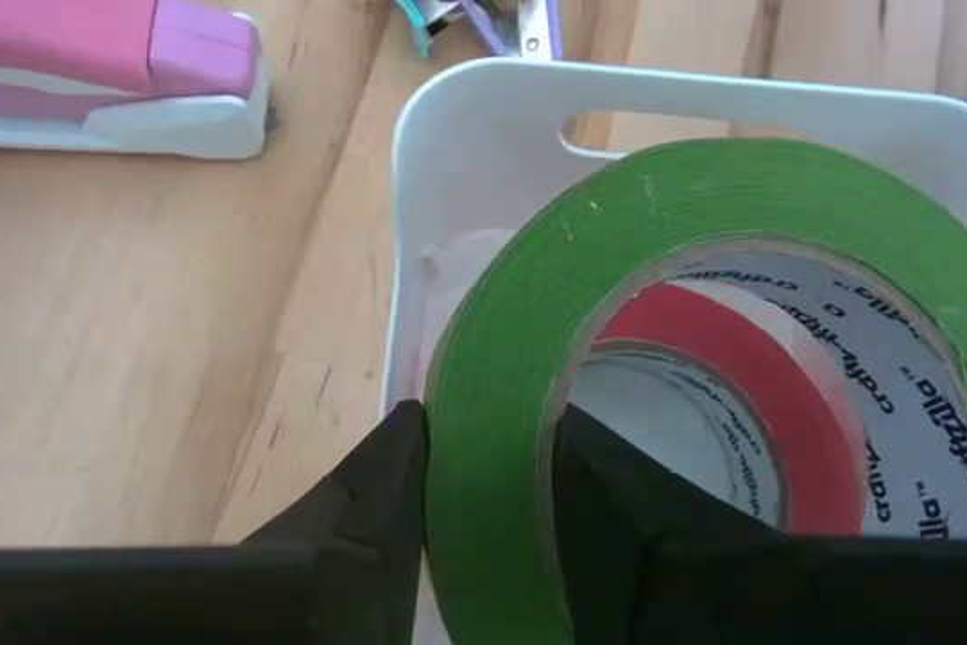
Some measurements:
If you ran a tape measure from the lens to each object, which of the red roll at [756, 387] or the green roll at [491, 391] would give the larger reading?
Answer:
the red roll
Turn this picture upside down. Is the green roll at [491, 391] then on the right or left of the red roll at [756, 387]?
Answer:
right
A person faces the camera. To push the red roll at [756, 387] toward the green roll at [491, 391], which way should they slide it, their left or right?
Answer:
right
